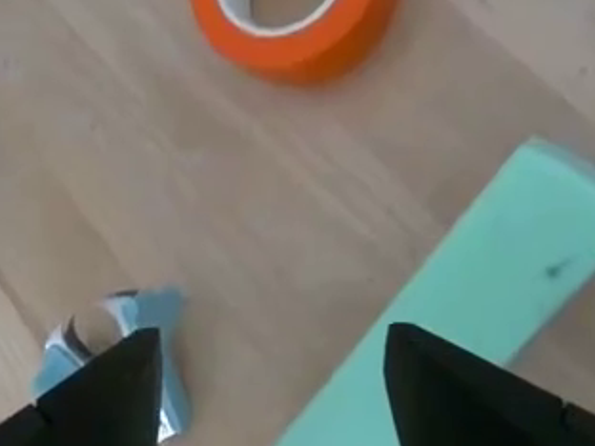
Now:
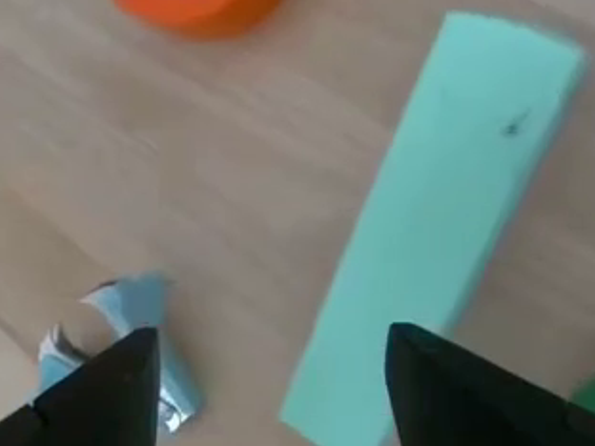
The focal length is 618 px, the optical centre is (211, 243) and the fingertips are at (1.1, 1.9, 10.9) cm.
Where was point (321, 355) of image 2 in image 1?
[319, 417]
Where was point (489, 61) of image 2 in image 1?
[549, 205]
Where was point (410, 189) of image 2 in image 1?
[445, 298]
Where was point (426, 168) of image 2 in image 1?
[464, 283]
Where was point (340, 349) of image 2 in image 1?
[339, 416]
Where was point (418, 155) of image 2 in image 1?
[460, 269]
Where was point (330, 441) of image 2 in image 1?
out of view
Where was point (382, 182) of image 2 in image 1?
[420, 283]
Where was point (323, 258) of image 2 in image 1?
[341, 325]
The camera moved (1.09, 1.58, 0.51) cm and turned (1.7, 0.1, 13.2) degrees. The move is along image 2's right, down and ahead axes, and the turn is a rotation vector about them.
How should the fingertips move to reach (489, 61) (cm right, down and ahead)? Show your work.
Match in image 1: (549, 205)
Lens distortion: small
With the camera's turn undone = (549, 205) rotated by (-1.7, -0.1, -13.2) degrees = (531, 148)
Shift in y = 148 − 61 = 87 px
Pixels from centre = 148 − 243 = -95 px
Depth = (focal length × move down − pixels from centre × move ahead) / shift = (618 × 1.58 − (-95) × 0.51) / 87 = (976.44 − (-48.45)) / 87 = 1024.89 / 87 = 11.8 cm
Right of the camera = (x − centre x) × depth / focal length = (489 − 211) × 11.8 / 618 = 5.3 cm
Down from the camera = (y − centre y) × depth / focal length = (61 − 243) × 11.8 / 618 = -3.5 cm
From the fingertips = (right, down, depth) − fingertips = (5.3, -3.5, 11.8) − (1.1, 1.9, 10.9) = (4.2, -5.4, 0.9) cm
Would the fingertips close on that exact spot? no
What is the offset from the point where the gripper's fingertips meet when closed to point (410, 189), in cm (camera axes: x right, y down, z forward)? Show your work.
Match in image 1: (445, 298)
Lens distortion: small
With the camera's turn undone = (445, 298) rotated by (-1.7, -0.1, -13.2) degrees = (453, 261)
Shift in y = 261 − 189 = 72 px
Pixels from centre = 261 − 243 = 18 px
Depth = (focal length × move down − pixels from centre × move ahead) / shift = (618 × 1.58 − 18 × 0.51) / 72 = (976.44 − 9.18) / 72 = 967.26 / 72 = 13.4 cm
Right of the camera = (x − centre x) × depth / focal length = (410 − 211) × 13.4 / 618 = 4.3 cm
Down from the camera = (y − centre y) × depth / focal length = (189 − 243) × 13.4 / 618 = -1.2 cm
From the fingertips = (right, down, depth) − fingertips = (4.3, -1.2, 13.4) − (1.1, 1.9, 10.9) = (3.2, -3.1, 2.5) cm
Would the fingertips close on that exact spot? no
